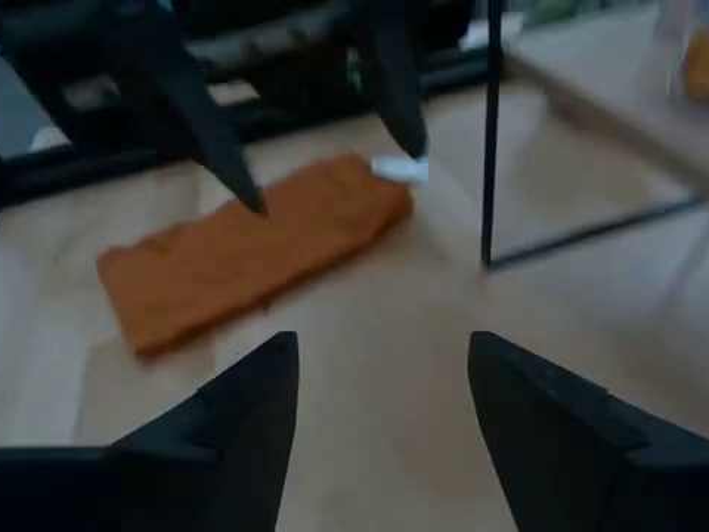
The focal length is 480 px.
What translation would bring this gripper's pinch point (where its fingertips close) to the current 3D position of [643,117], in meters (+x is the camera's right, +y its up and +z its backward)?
(0.099, 0.074, -0.069)

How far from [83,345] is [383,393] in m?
0.212

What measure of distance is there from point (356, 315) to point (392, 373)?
5.1 cm

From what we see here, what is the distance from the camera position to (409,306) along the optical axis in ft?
1.037

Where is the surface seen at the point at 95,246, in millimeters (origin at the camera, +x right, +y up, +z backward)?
(-227, 17, -409)

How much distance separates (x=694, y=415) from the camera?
243 millimetres

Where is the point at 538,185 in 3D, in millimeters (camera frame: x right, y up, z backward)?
(151, 66, -398)

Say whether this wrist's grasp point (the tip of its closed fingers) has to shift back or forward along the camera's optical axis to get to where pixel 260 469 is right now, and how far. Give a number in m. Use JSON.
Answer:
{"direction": "back", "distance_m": 0.036}

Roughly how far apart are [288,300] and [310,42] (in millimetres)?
177

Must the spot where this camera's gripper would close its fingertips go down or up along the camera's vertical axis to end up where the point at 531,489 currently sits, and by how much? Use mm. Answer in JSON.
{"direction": "down", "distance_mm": 18}

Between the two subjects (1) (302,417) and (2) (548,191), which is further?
(2) (548,191)

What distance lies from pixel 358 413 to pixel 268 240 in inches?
6.30

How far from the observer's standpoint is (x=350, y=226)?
36.6cm

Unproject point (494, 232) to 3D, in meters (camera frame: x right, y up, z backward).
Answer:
(0.104, 0.025, -0.361)

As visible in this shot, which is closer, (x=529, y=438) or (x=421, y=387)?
(x=529, y=438)

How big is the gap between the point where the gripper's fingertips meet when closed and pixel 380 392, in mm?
171

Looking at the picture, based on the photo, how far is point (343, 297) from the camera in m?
0.330

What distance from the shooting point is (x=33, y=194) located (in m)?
0.483

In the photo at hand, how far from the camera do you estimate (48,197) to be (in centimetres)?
48.3

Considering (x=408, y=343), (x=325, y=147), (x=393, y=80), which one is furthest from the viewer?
(x=325, y=147)

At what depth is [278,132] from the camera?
0.517 metres

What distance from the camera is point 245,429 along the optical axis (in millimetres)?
65

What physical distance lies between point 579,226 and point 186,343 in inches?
11.42

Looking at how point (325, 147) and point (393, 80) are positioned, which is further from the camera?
point (325, 147)

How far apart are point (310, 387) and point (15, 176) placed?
421 mm

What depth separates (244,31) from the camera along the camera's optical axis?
0.653 feet

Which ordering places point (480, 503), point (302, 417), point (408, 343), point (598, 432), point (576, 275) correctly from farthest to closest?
point (576, 275), point (408, 343), point (302, 417), point (480, 503), point (598, 432)
